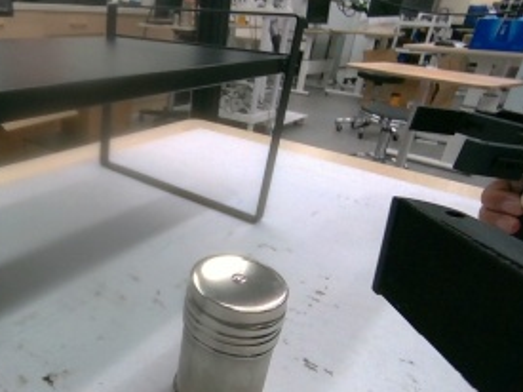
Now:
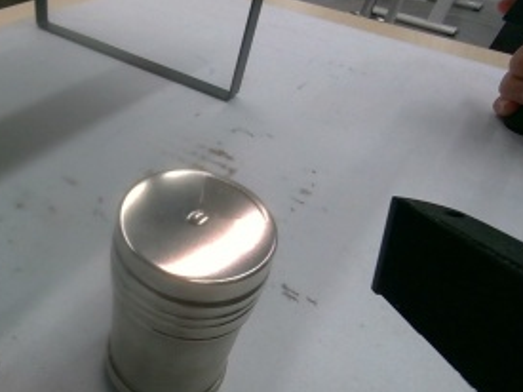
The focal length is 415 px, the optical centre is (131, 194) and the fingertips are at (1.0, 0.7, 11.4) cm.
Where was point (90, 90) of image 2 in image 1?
[143, 213]
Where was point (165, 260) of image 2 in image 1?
[222, 299]
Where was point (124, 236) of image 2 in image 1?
[197, 288]
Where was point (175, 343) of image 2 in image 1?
[228, 360]
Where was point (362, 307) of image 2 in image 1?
[370, 378]
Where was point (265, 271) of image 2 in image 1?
[283, 308]
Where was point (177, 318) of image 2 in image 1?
[230, 338]
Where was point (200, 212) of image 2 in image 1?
[241, 276]
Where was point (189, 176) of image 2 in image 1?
[234, 259]
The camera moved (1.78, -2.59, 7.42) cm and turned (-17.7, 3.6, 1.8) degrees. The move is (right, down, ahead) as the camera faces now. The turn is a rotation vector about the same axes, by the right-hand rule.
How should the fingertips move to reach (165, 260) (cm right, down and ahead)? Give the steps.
In image 1: (222, 299)
Lens distortion: small
Corrected for the turn = (222, 299) rotated by (17.7, -3.6, -1.8) degrees = (194, 166)
Shift in y = 166 - 260 = -94 px
Pixels from centre = 166 - 194 = -28 px
Depth = (focal length * move down - pixels from centre * move ahead) / shift = (415 * (-2.59) - (-28) * 7.42) / (-94) = (-1074.85 - (-207.76)) / (-94) = -867.09 / (-94) = 9.2 cm
Right of the camera = (x - centre x) * depth / focal length = (165 - 131) * 9.2 / 415 = 0.8 cm
Down from the camera = (y - centre y) * depth / focal length = (260 - 194) * 9.2 / 415 = 1.5 cm
Offset = (right, down, depth) - fingertips = (0.8, 1.5, 9.2) - (1.0, 0.7, 11.4) = (-0.2, 0.8, -2.2) cm
Between the fingers? yes
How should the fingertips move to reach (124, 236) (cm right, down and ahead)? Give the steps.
In image 1: (197, 288)
Lens distortion: small
Corrected for the turn = (197, 288) rotated by (17.7, -3.6, -1.8) degrees = (170, 156)
Shift in y = 156 - 236 = -80 px
Pixels from centre = 156 - 194 = -38 px
Depth = (focal length * move down - pixels from centre * move ahead) / shift = (415 * (-2.59) - (-38) * 7.42) / (-80) = (-1074.85 - (-281.96)) / (-80) = -792.89 / (-80) = 9.9 cm
Right of the camera = (x - centre x) * depth / focal length = (124 - 131) * 9.9 / 415 = -0.2 cm
Down from the camera = (y - centre y) * depth / focal length = (236 - 194) * 9.9 / 415 = 1.0 cm
Offset = (right, down, depth) - fingertips = (-0.2, 1.0, 9.9) - (1.0, 0.7, 11.4) = (-1.2, 0.3, -1.5) cm
Between the fingers? yes
